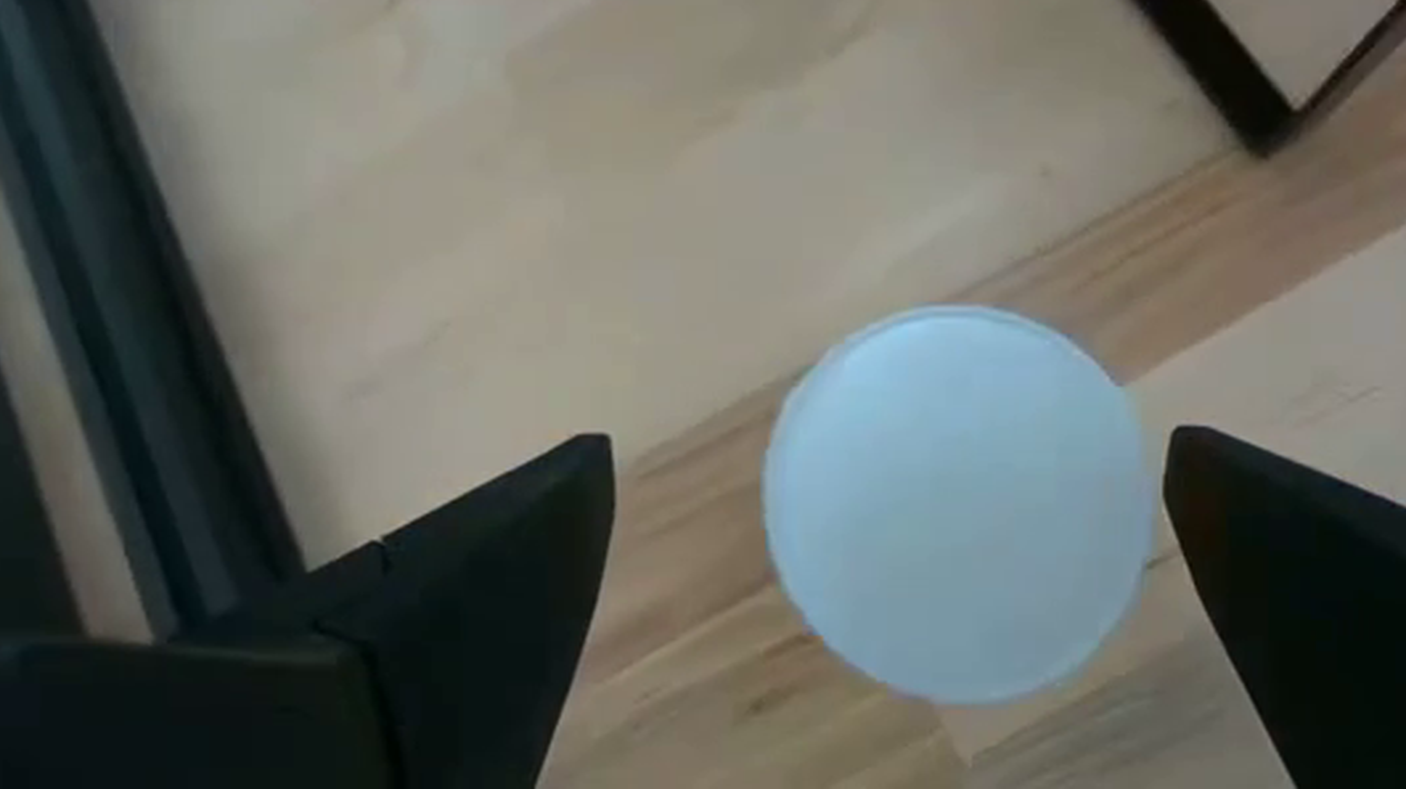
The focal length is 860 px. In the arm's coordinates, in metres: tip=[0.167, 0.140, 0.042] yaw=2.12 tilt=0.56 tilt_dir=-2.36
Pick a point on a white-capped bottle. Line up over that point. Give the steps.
White-capped bottle: pixel (954, 501)
Where the gripper would land: (890, 470)
Gap right in the image ≈ 0.008 m
Gap up in the image ≈ -0.004 m
Image right, in the arm's axes = (cos(yaw), sin(yaw)) = (cos(2.12), sin(2.12)) = (-0.522, 0.853)
Image up, in the arm's axes = (-sin(yaw), cos(yaw)) = (-0.853, -0.522)
Move = gap right * image right + gap up * image up = 0.008 * (-0.522, 0.853) + (-0.004) * (-0.853, -0.522) = (-0.001, 0.009) m
Goal = tip + move = (0.167, 0.140) + (-0.001, 0.009) = (0.166, 0.149) m
Distance to move = sqrt((-0.001)^2 + 0.009^2) = 0.009 m
Lined up before moving (within 0.02 m)? 0.009 < 0.02, so yes
